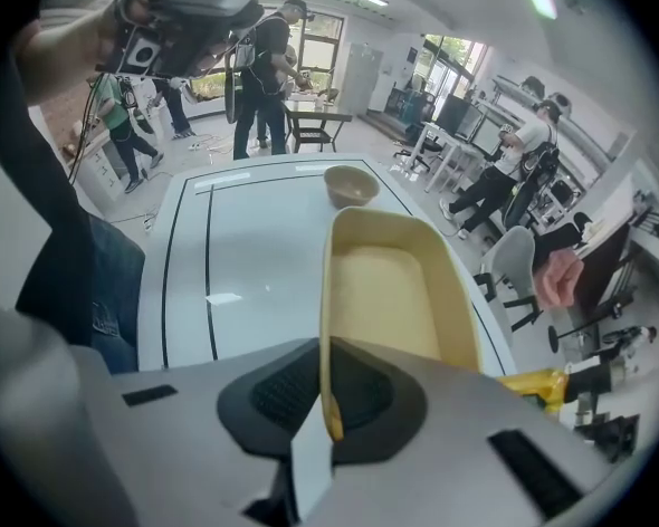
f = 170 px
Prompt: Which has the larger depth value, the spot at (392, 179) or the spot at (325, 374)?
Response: spot at (392, 179)

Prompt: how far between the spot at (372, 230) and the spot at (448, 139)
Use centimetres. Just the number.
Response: 231.5

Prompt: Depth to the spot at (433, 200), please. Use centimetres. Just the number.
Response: 192.2

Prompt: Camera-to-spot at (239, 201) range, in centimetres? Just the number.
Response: 29.9

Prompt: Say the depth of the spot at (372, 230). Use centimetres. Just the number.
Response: 14.9

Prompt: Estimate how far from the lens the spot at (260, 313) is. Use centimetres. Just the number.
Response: 20.9

